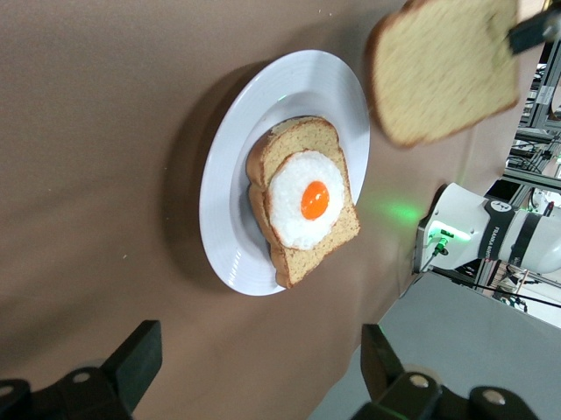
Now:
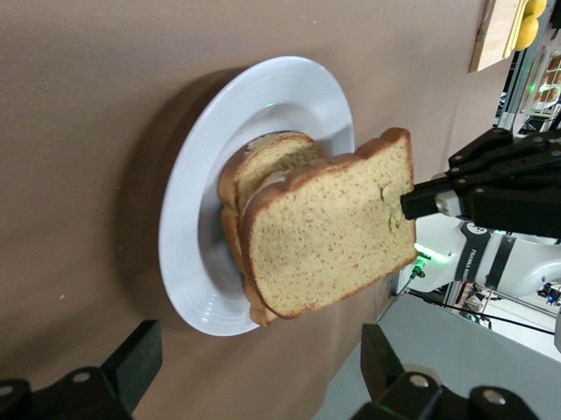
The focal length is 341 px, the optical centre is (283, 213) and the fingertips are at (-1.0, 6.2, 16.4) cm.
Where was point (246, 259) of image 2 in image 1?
[272, 229]
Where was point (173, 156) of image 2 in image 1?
[208, 141]
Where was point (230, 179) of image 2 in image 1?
[256, 160]
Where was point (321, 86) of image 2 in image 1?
[336, 75]
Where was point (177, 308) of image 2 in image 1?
[216, 267]
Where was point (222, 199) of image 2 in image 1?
[250, 177]
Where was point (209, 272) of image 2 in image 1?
[241, 239]
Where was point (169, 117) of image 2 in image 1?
[205, 108]
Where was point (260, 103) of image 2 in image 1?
[281, 93]
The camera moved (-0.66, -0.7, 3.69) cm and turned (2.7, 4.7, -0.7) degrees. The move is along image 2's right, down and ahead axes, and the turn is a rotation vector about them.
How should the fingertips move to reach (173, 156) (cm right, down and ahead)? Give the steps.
Same point in image 1: (208, 141)
Lens distortion: small
With the camera's turn undone = (208, 141) rotated by (-2.7, -4.7, 0.7) degrees = (180, 155)
Shift in x = 180 - 173 = 7 px, too small to triangulate
Estimated depth ≈ 21.6 cm
Right of the camera = (x - centre x) * depth / focal length = (173 - 283) * 21.6 / 341 = -7.0 cm
Down from the camera = (y - centre y) * depth / focal length = (156 - 213) * 21.6 / 341 = -3.6 cm
From the fingertips = (right, down, depth) - fingertips = (-7.0, -3.6, 21.6) - (-1.0, 6.2, 16.4) = (-6.0, -9.8, 5.2) cm
Is that point where the fingertips would close? no
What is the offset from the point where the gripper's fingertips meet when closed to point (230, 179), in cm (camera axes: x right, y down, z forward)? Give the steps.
Same point in image 1: (256, 160)
Lens distortion: small
With the camera's turn undone = (256, 160) rotated by (-2.7, -4.7, 0.7) degrees = (228, 175)
Shift in y = 175 - 179 = -4 px, too small to triangulate
Estimated depth ≈ 24.0 cm
Right of the camera = (x - centre x) * depth / focal length = (230 - 283) * 24.0 / 341 = -3.7 cm
Down from the camera = (y - centre y) * depth / focal length = (179 - 213) * 24.0 / 341 = -2.4 cm
From the fingertips = (right, down, depth) - fingertips = (-3.7, -2.4, 24.0) - (-1.0, 6.2, 16.4) = (-2.7, -8.6, 7.6) cm
Is that point where the fingertips would close? no
